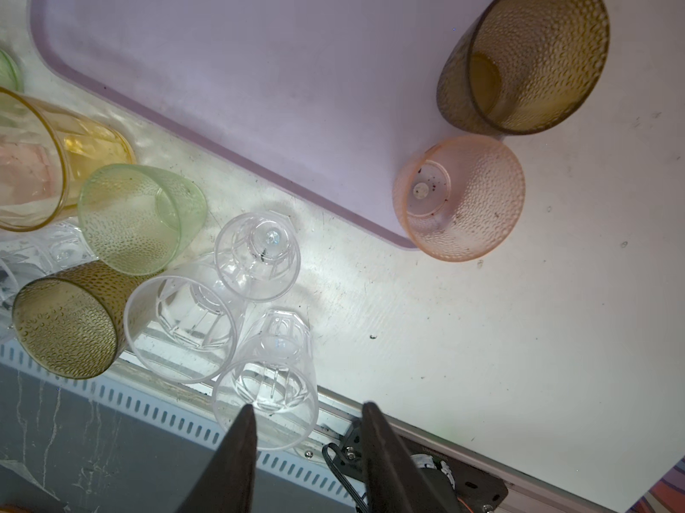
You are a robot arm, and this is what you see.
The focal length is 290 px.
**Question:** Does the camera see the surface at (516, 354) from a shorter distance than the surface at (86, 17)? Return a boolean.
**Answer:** false

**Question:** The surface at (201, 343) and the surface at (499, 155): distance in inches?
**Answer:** 12.0 inches

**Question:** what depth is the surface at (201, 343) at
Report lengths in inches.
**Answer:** 11.6 inches

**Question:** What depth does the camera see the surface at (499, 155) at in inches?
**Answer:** 7.3 inches

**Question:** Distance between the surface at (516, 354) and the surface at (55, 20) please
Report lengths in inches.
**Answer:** 20.1 inches

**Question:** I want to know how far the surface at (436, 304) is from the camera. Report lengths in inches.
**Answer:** 11.9 inches

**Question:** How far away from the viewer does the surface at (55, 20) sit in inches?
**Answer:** 8.2 inches

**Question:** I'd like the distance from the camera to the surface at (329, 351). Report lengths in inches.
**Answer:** 12.2 inches

